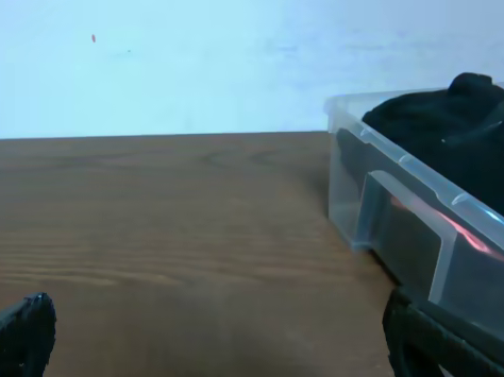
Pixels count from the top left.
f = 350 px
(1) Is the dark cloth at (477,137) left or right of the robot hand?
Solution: right
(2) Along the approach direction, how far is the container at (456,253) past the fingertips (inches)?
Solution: 3.8 inches
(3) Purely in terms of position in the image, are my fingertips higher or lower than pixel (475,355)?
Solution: higher
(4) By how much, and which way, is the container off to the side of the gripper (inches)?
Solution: 5.8 inches to the right
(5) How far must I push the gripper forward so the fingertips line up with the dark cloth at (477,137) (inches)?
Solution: 7.0 inches
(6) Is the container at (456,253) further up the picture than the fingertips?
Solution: yes
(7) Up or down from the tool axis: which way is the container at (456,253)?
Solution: down
